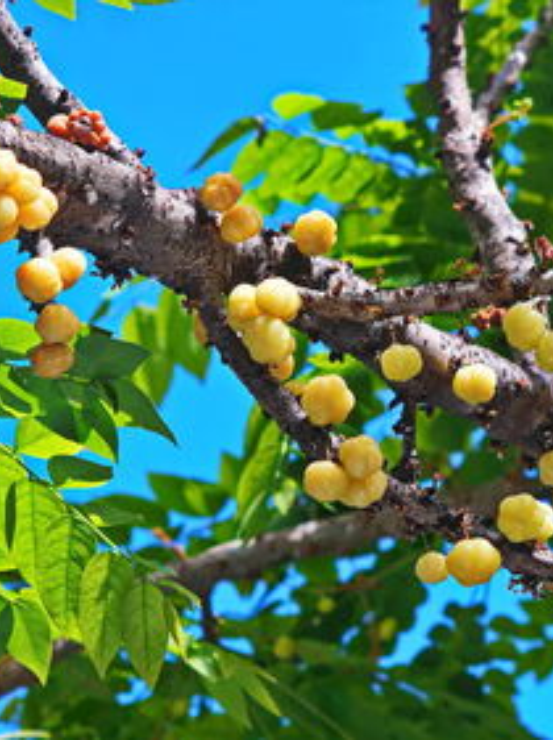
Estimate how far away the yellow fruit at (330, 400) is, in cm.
249.6
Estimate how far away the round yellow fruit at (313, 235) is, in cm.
252.9
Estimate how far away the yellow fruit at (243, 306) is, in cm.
239.3
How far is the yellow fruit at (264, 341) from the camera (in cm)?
240.4
